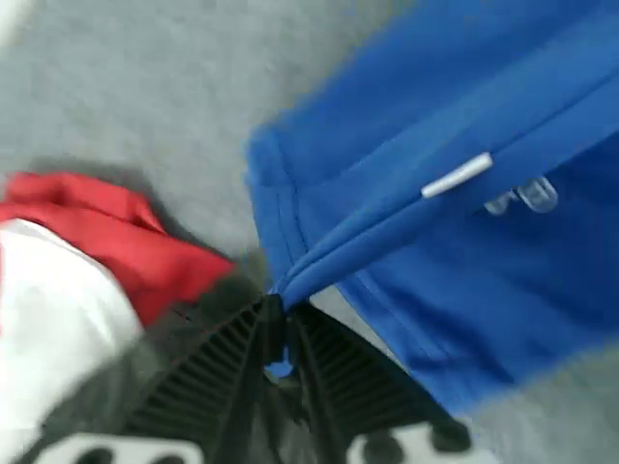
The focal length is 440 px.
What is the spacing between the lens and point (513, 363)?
184mm

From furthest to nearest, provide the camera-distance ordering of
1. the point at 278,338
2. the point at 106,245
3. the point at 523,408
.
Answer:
the point at 106,245, the point at 523,408, the point at 278,338

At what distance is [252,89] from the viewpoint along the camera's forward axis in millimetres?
227

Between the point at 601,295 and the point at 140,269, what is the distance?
211 mm

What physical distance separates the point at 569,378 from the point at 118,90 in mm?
274

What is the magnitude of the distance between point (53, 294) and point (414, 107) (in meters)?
0.19

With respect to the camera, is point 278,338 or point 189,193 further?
point 189,193

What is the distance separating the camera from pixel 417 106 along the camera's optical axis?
19.4cm

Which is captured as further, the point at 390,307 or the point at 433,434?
the point at 390,307

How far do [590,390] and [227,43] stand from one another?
23.8 centimetres

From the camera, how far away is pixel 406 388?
0.09 m

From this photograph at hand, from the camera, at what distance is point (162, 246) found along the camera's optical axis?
0.759 ft

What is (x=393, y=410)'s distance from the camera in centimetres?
8.5

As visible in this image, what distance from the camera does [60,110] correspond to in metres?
0.27

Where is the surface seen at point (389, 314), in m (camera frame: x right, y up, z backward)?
(0.037, -0.037, -0.198)

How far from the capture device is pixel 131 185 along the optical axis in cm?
25.3

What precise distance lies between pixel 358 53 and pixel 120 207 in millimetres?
145

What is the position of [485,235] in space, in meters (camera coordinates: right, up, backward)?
(0.075, -0.001, -0.185)

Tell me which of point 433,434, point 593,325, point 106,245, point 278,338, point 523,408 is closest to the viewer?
point 433,434

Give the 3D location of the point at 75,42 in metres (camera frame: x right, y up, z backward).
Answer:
(-0.138, 0.114, -0.260)

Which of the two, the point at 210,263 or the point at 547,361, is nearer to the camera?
the point at 547,361

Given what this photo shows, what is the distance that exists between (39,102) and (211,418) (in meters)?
0.27

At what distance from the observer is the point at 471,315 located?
0.19 meters
